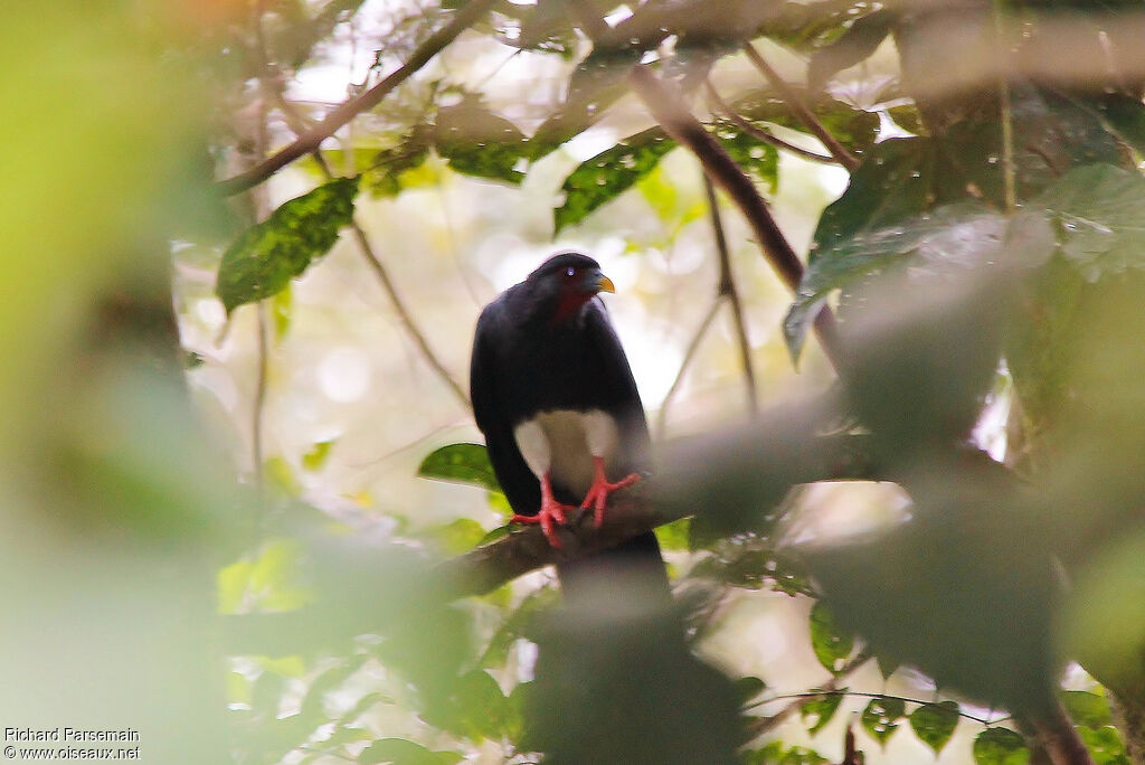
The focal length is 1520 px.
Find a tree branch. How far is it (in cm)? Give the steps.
Location: (734, 188)
Endpoints: (640, 64), (842, 360)
Apparent size = sqrt((842 - 640)**2 + (360 - 64)**2) = 358 px
Real size ~ 34.3 cm
Distance from the camera = focal length * real size / apparent size = 1520 * 34.3 / 358 = 145.6 cm
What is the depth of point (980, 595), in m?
0.858
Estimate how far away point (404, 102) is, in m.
1.343
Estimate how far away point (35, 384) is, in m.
0.778
